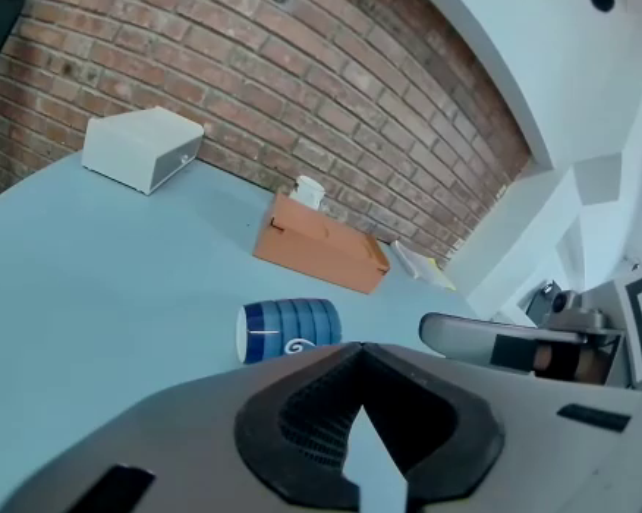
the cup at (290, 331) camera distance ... 200 mm.
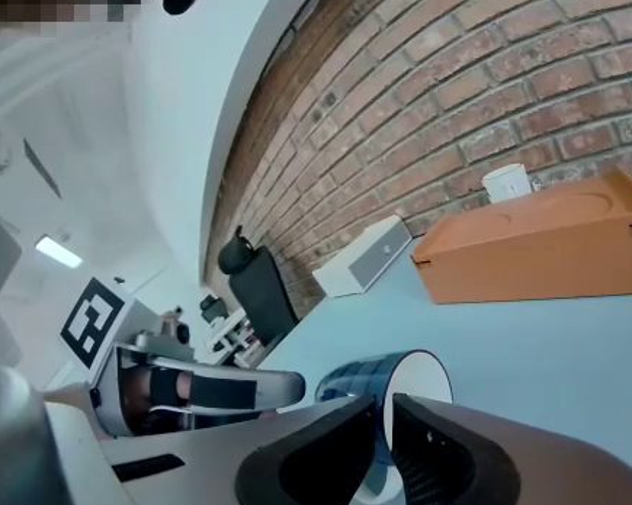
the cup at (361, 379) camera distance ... 119 mm.
